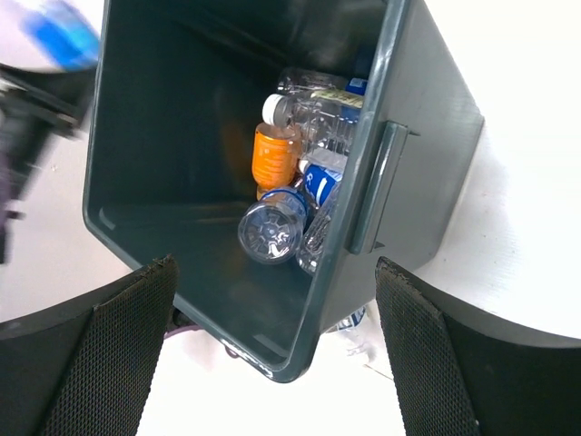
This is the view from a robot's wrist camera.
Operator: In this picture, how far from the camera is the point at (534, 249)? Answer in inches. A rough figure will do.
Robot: 17 inches.
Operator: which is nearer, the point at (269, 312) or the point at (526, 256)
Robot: The point at (269, 312).
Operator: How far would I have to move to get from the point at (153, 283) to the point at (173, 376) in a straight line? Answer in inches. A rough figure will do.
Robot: 36 inches.
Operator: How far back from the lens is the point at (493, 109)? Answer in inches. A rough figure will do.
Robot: 17 inches.
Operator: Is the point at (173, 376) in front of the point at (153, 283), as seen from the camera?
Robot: No.
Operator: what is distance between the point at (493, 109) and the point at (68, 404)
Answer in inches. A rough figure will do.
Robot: 20 inches.
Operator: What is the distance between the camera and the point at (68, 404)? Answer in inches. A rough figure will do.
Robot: 3 inches.
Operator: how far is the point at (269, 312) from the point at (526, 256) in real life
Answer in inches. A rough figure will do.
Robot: 13 inches.
